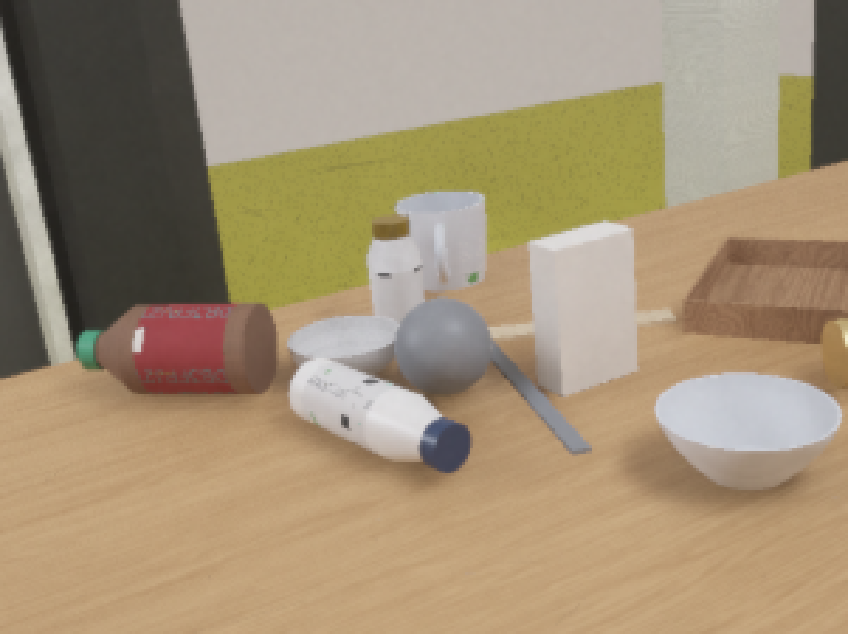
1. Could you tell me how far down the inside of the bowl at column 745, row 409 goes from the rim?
3 cm
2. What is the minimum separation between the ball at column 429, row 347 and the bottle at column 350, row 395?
3 cm
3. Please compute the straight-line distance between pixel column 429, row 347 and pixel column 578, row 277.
11 cm
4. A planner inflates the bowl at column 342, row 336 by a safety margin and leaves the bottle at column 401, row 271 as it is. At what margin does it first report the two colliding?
3 cm
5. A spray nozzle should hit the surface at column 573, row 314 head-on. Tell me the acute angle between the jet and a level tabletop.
0 deg
